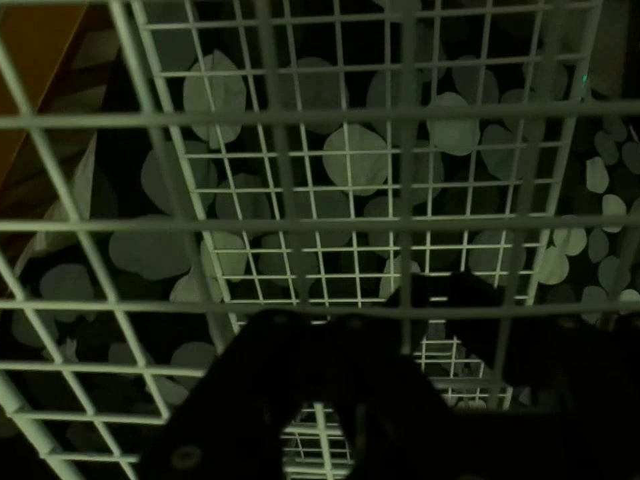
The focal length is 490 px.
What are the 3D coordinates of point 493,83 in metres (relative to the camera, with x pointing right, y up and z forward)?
(0.236, 0.213, 0.656)

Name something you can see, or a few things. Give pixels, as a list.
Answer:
- wires (343,223)

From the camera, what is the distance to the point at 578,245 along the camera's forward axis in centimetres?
67.3

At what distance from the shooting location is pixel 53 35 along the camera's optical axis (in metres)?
0.509

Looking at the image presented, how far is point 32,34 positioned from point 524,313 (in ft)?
1.826

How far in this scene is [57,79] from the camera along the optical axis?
542 mm

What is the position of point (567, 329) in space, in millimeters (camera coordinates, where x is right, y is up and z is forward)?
(62, -23, 120)

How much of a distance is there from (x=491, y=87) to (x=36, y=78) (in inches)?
21.51

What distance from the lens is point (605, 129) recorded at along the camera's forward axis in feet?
2.369

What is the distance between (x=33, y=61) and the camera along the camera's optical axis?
1.709 ft

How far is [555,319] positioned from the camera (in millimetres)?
127

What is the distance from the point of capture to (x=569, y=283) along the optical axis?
0.683 m

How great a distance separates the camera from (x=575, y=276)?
2.237 feet
